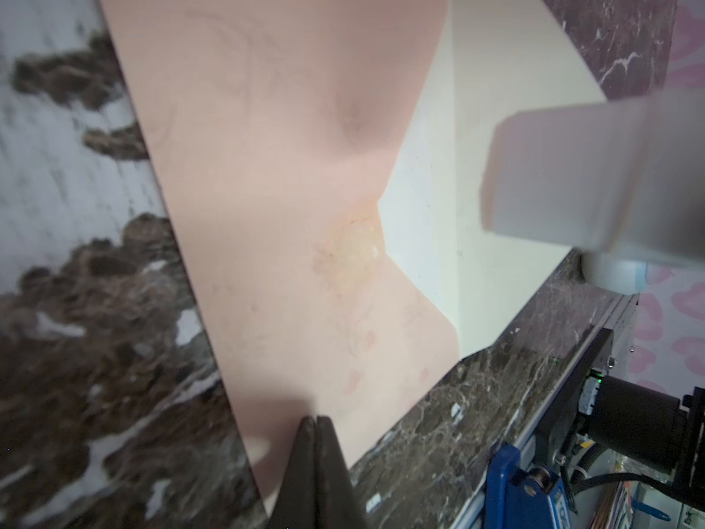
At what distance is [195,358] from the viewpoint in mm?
69

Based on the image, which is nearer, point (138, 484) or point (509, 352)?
point (138, 484)

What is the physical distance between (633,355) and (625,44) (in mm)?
508

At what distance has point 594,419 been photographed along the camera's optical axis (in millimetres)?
311

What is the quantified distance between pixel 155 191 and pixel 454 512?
0.746 feet

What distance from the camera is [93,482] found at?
0.057 metres

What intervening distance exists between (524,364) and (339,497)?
211 millimetres

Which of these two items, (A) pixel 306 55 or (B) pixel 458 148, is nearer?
(A) pixel 306 55

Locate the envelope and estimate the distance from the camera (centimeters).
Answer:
(291, 206), 7.9 centimeters

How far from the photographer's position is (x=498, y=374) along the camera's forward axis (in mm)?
203

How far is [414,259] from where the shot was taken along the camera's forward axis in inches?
4.67

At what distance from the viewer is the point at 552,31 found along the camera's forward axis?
178 mm

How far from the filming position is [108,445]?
5.8cm

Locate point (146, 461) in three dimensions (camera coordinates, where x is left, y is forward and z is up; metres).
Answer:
(0.049, 0.064, -0.044)

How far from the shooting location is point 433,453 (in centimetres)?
16.0

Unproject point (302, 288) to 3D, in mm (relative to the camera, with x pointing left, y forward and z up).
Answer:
(15, 86, -7)

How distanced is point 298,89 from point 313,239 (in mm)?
37

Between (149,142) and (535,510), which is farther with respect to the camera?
(535,510)
